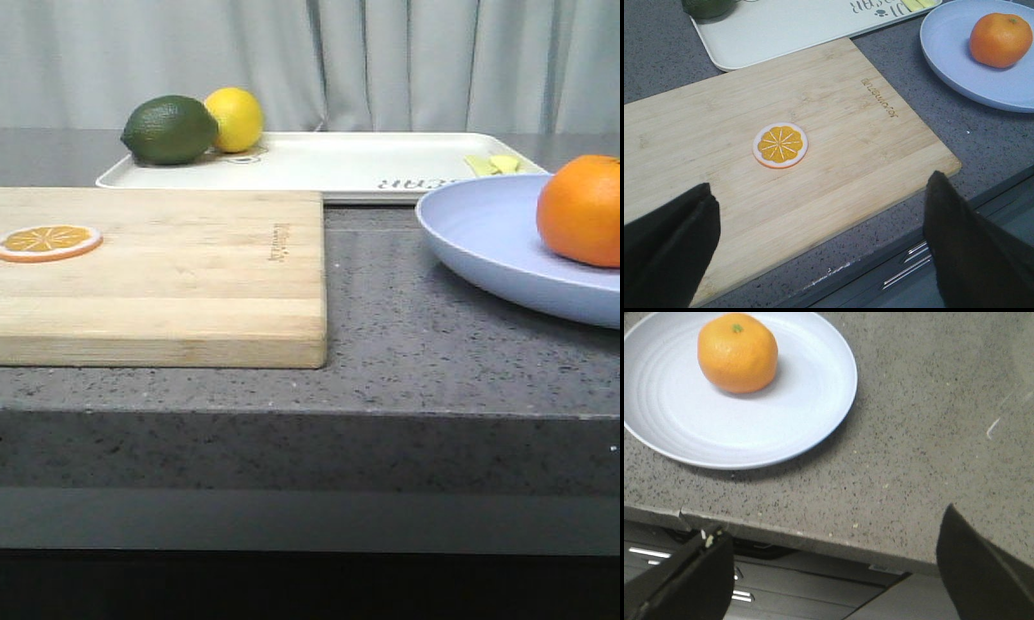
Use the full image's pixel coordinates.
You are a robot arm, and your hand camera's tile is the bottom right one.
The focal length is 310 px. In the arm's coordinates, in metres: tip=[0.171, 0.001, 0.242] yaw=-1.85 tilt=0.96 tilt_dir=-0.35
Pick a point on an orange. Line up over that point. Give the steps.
Orange: at (737, 354)
Going straight down, the gripper lands at: (816, 608)
Offset right in the image ≈ -0.072 m
Offset up in the image ≈ 0.189 m
Image right, in the arm's axes = (cos(yaw), sin(yaw)) = (cos(-1.85), sin(-1.85)) = (-0.276, -0.961)
Image up, in the arm's axes = (-sin(yaw), cos(yaw)) = (0.961, -0.276)
Move = offset right × image right + offset up × image up = -0.072 × (-0.276, -0.961) + 0.189 × (0.961, -0.276) = (0.202, 0.017) m
Target = tip + move = (0.171, 0.001) + (0.202, 0.017) = (0.373, 0.018) m
Distance to move = √(0.202² + 0.017²) = 0.203 m
Lined up before the move (within 0.02 m)? 0.203 ≥ 0.02, so no
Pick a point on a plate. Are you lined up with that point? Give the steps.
Plate: at (791, 408)
Going straight down, the gripper lands at: (816, 608)
Offset right in the image ≈ -0.027 m
Offset up in the image ≈ 0.181 m
Image right, in the arm's axes = (cos(yaw), sin(yaw)) = (cos(-1.85), sin(-1.85)) = (-0.276, -0.961)
Image up, in the arm's axes = (-sin(yaw), cos(yaw)) = (0.961, -0.276)
Move = offset right × image right + offset up × image up = -0.027 × (-0.276, -0.961) + 0.181 × (0.961, -0.276) = (0.181, -0.024) m
Target = tip + move = (0.171, 0.001) + (0.181, -0.024) = (0.352, -0.023) m
Distance to move = √(0.181² + (-0.024)²) = 0.183 m
Lined up (within 0.02 m)? 0.183 ≥ 0.02, so no
